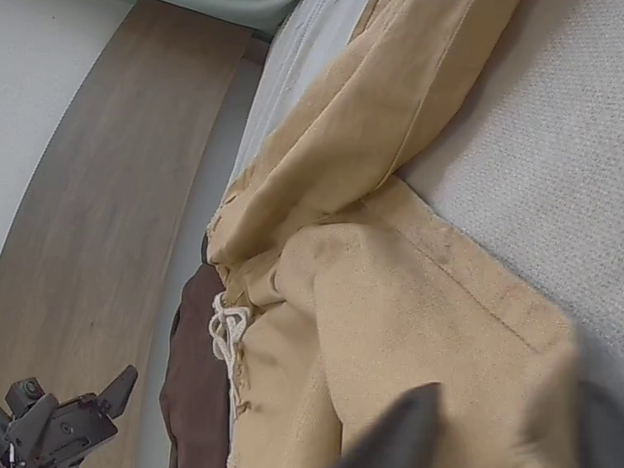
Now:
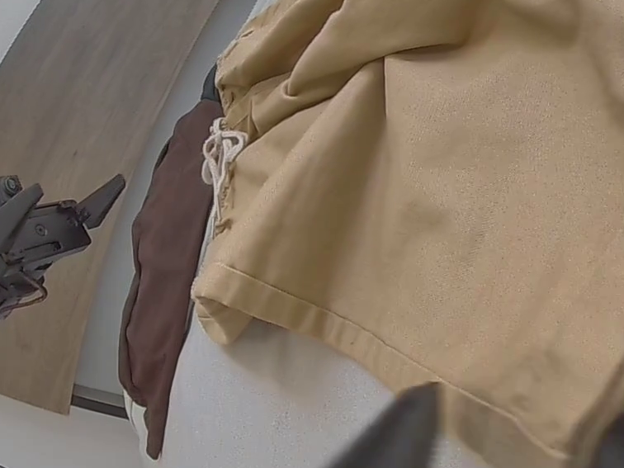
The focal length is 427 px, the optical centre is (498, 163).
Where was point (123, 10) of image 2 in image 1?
[113, 174]
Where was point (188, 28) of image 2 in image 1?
[180, 181]
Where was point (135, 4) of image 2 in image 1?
[124, 167]
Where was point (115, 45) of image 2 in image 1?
[112, 211]
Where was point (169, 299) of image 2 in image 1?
out of view
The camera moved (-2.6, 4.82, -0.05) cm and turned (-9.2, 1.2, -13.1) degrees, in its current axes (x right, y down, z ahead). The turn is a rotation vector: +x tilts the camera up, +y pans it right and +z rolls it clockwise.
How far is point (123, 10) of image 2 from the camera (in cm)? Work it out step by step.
In image 1: (113, 174)
Lens distortion: too large to triangulate
Estimated depth: about 77.7 cm
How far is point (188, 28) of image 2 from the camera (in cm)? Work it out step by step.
In image 1: (180, 181)
Lens distortion: too large to triangulate
Estimated depth: about 89.1 cm
